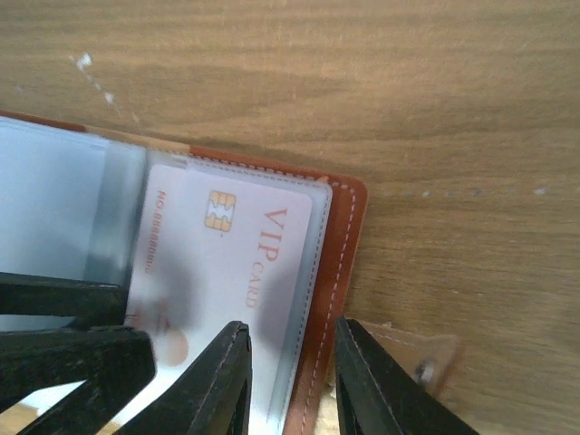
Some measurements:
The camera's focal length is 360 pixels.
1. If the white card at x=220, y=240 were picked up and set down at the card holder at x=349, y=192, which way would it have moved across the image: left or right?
right
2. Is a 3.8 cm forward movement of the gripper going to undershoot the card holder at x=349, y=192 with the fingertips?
nope
